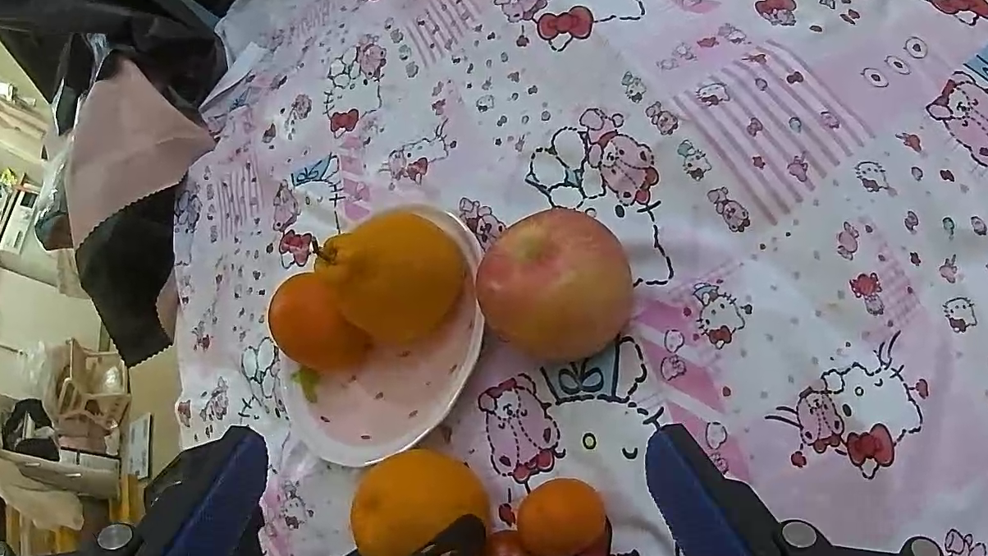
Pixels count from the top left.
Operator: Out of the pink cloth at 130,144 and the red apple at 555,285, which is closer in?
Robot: The red apple.
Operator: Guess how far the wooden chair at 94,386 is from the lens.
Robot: Approx. 1.854 metres.
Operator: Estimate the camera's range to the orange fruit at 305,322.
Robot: Approx. 0.348 metres.
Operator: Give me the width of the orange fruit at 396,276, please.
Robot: Approx. 0.084 metres.
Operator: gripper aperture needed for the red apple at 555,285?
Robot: Approx. 0.077 metres.
